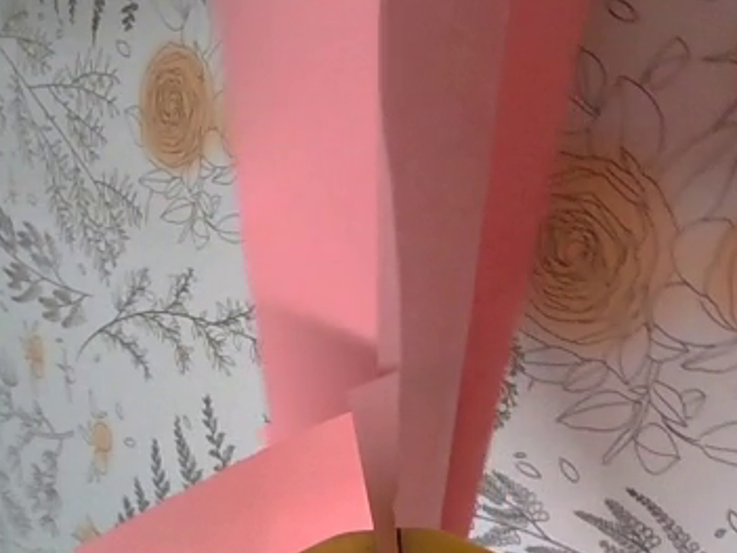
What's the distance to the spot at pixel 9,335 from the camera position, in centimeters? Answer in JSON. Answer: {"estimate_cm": 35.9}
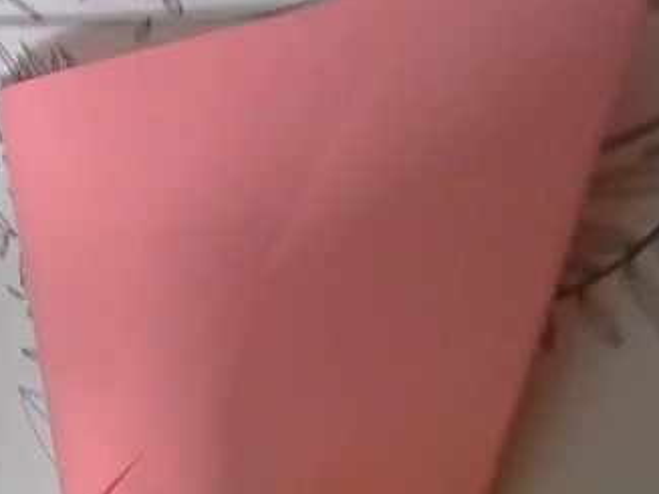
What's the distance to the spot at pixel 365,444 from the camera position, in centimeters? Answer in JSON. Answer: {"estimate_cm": 7.6}
